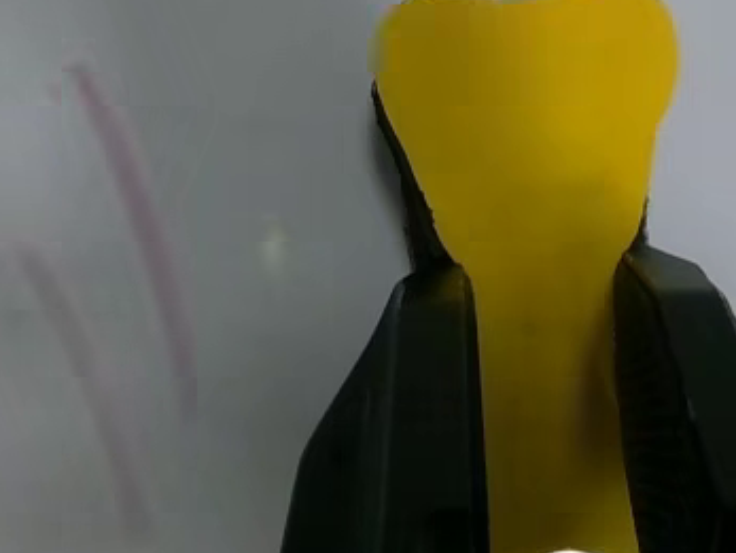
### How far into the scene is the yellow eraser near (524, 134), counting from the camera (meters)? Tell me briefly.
Looks like 0.090 m.

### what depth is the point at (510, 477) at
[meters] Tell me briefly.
Approximately 0.096 m.

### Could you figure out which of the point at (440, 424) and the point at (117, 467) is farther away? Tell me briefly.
The point at (117, 467) is more distant.

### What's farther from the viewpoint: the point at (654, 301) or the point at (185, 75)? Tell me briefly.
The point at (185, 75) is further.

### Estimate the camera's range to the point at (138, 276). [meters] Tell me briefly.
I'd estimate 0.122 m.

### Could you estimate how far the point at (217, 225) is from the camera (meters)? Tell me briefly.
Looks like 0.119 m.

